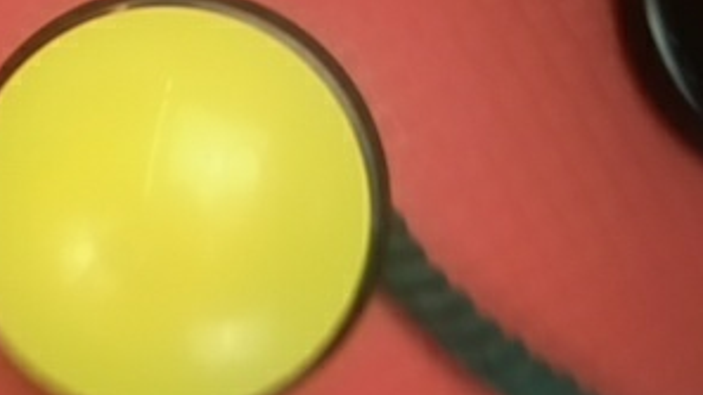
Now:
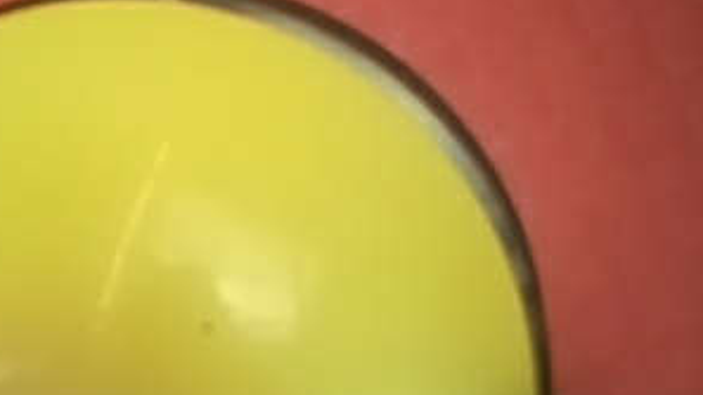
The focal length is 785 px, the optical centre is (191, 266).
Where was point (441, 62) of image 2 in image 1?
[308, 3]
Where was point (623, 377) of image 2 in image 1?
[439, 175]
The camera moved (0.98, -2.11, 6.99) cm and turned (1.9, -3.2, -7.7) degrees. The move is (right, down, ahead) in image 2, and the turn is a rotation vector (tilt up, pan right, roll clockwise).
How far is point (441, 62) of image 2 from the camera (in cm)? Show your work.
Same point in image 1: (308, 3)
Lens distortion: small
Corrected for the turn = (308, 3) rotated by (-1.9, 3.2, 7.7) degrees = (384, 50)
Shift in x = 384 - 441 = -57 px
Pixels from centre = 384 - 191 = 193 px
Depth = (focal length * move right - pixels from centre * move ahead) / shift = (785 * 0.98 - 193 * 6.99) / (-57) = (769.3 - 1349.07) / (-57) = -579.77 / (-57) = 10.2 cm
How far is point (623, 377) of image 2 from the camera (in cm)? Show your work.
Same point in image 1: (439, 175)
Lens distortion: too large to triangulate
Depth by eye ~ 10.2 cm
